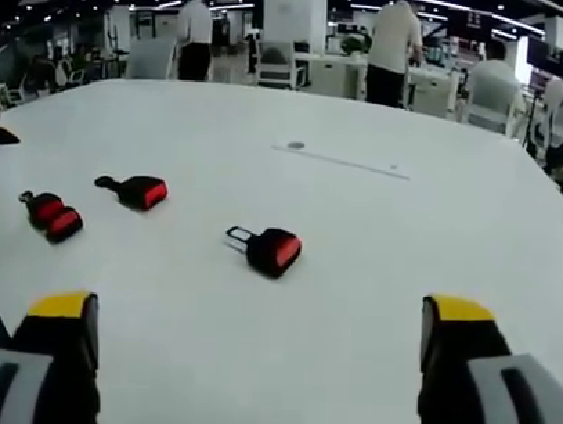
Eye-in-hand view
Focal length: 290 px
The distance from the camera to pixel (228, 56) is 5550 mm.
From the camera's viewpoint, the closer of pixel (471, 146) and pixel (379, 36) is pixel (471, 146).
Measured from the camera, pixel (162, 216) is 386 mm away.
